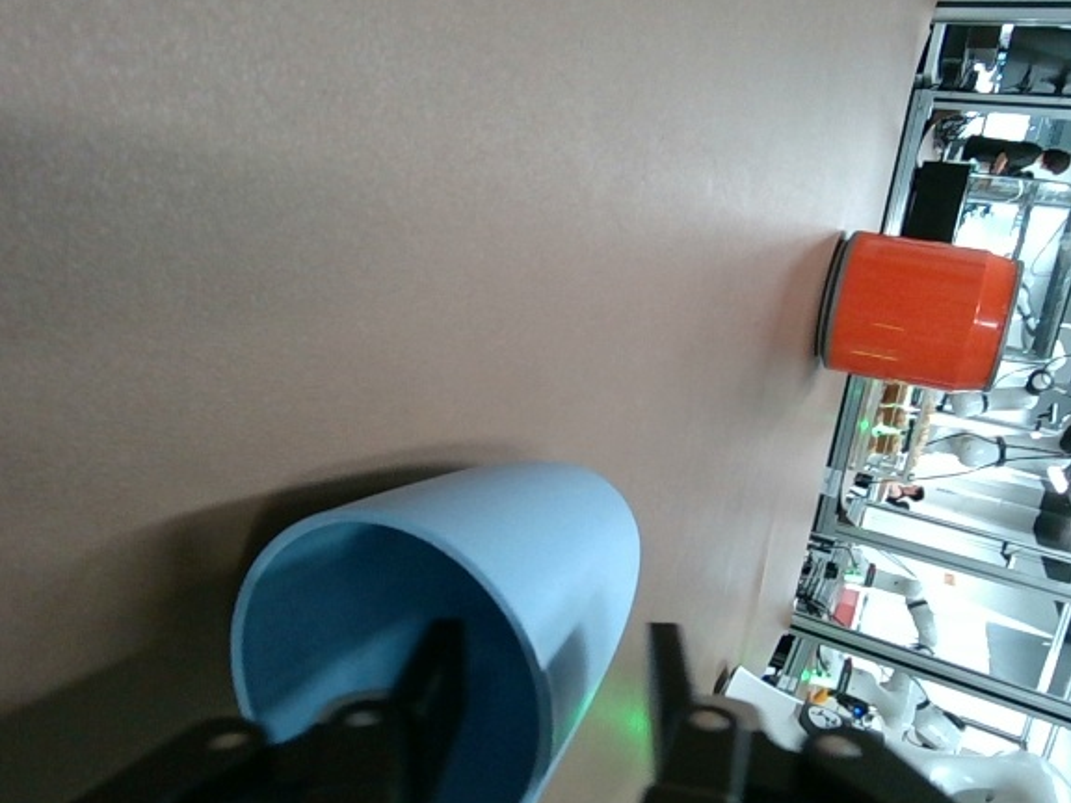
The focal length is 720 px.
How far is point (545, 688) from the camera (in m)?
0.135
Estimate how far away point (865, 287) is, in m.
0.841
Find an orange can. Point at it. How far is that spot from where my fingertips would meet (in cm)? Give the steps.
Where the fingertips would meet: at (555, 687), depth ≈ 16.4 cm
Orange can: at (915, 313), depth ≈ 81.7 cm
Ahead = object depth - fingertip depth = 81.7 - 16.4 = 65.3 cm
Right of the fingertips ≈ 36.9 cm
Down from the fingertips ≈ -17.8 cm
Distance = √(ahead² + right² + down²) = √(65.3² + 36.9² + (-17.8)²) = 77.1 cm
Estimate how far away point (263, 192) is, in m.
0.143
